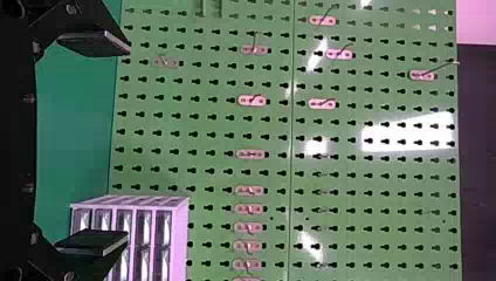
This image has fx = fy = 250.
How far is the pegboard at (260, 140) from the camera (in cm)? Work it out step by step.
True size ≈ 98.5 cm
Edge pixels: (112, 140), (455, 140)
Size in the image = 455 - 112 = 343 px
Depth = focal length * true size / size in the image = 250 * 98.5 / 343 = 71.8 cm
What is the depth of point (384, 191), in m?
0.720
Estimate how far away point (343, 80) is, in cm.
73.3
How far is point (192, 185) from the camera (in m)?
0.693
